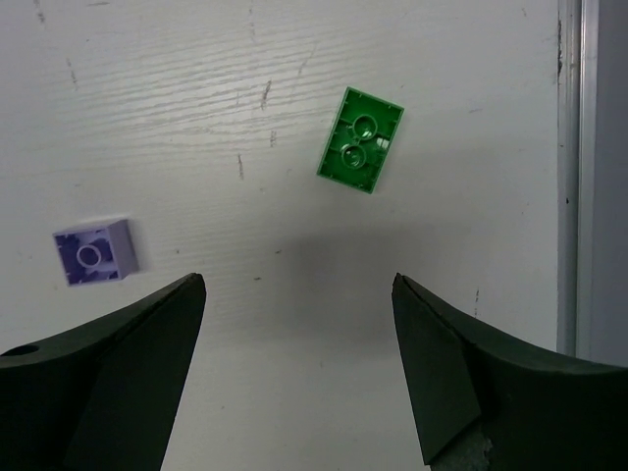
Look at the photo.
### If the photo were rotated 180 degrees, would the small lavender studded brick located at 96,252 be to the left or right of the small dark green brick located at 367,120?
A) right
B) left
A

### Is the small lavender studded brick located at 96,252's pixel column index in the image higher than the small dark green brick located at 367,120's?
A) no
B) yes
A

